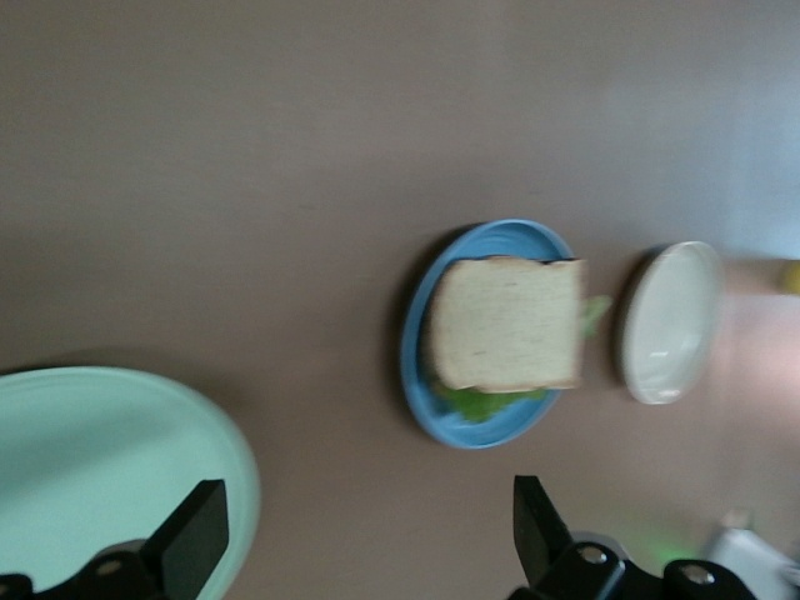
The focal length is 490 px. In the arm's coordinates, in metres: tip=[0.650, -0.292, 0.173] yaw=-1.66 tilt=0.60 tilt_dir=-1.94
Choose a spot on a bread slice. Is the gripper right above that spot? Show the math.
Bread slice: at (504, 318)
Where the gripper would land: (232, 348)
Gap right in the image: about 0.204 m
Gap up in the image: about -0.006 m (measured in the arm's xy plane; from this camera angle, the point appears above the landing spot)
Image right, in the arm's axes = (cos(yaw), sin(yaw)) = (cos(-1.66), sin(-1.66)) = (-0.089, -0.996)
Image up, in the arm's axes = (-sin(yaw), cos(yaw)) = (0.996, -0.089)
Move = gap right * image right + gap up * image up = 0.204 * (-0.089, -0.996) + (-0.006) * (0.996, -0.089) = (-0.024, -0.203) m
Target = tip + move = (0.650, -0.292) + (-0.024, -0.203) = (0.626, -0.495) m
Length of the move = sqrt((-0.024)^2 + (-0.203)^2) = 0.204 m
Lined up (within 0.02 m)? 0.204 >= 0.02, so no
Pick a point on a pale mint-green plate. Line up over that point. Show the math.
Pale mint-green plate: at (106, 446)
Where the gripper would land: (232, 348)
Gap right in the image: about -0.078 m
Gap up in the image: about -0.040 m
Image right, in the arm's axes = (cos(yaw), sin(yaw)) = (cos(-1.66), sin(-1.66)) = (-0.089, -0.996)
Image up, in the arm's axes = (-sin(yaw), cos(yaw)) = (0.996, -0.089)
Move = gap right * image right + gap up * image up = -0.078 * (-0.089, -0.996) + (-0.040) * (0.996, -0.089) = (-0.033, 0.081) m
Target = tip + move = (0.650, -0.292) + (-0.033, 0.081) = (0.617, -0.211) m
Length of the move = sqrt((-0.033)^2 + 0.081^2) = 0.087 m
Lined up before the move (within 0.02 m)? 0.087 >= 0.02, so no
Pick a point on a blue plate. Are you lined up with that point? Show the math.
Blue plate: at (513, 236)
Where the gripper would land: (232, 348)
Gap right in the image: about 0.236 m
Gap up in the image: about 0.055 m
Image right, in the arm's axes = (cos(yaw), sin(yaw)) = (cos(-1.66), sin(-1.66)) = (-0.089, -0.996)
Image up, in the arm's axes = (-sin(yaw), cos(yaw)) = (0.996, -0.089)
Move = gap right * image right + gap up * image up = 0.236 * (-0.089, -0.996) + 0.055 * (0.996, -0.089) = (0.034, -0.240) m
Target = tip + move = (0.650, -0.292) + (0.034, -0.240) = (0.684, -0.532) m
Length of the move = sqrt(0.034^2 + (-0.240)^2) = 0.242 m
Lined up (within 0.02 m)? 0.242 >= 0.02, so no
